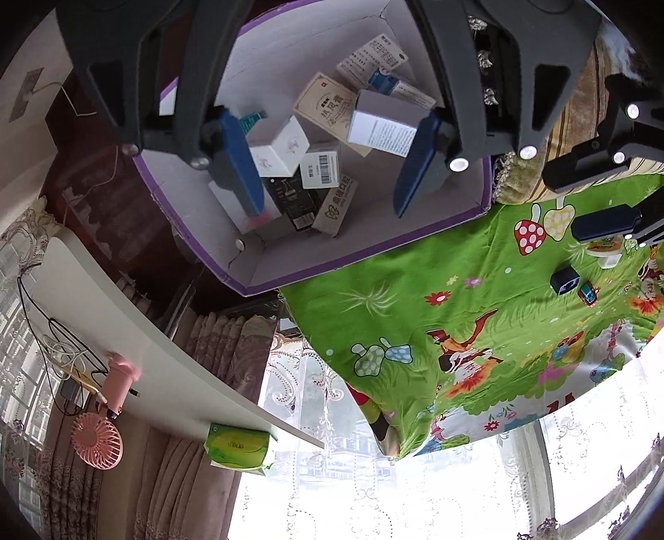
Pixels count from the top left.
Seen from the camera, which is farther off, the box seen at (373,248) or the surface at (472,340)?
the surface at (472,340)

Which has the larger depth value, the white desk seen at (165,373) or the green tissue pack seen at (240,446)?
the green tissue pack

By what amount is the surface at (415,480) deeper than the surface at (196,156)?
17.5 inches

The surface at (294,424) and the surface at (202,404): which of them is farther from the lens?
the surface at (294,424)

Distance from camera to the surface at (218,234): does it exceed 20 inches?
no

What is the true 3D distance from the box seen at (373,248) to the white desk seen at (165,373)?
12.7 inches

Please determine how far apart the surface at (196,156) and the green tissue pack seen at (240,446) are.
20.0 inches

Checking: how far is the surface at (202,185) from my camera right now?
11.0 inches

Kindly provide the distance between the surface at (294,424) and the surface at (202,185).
31.6 inches

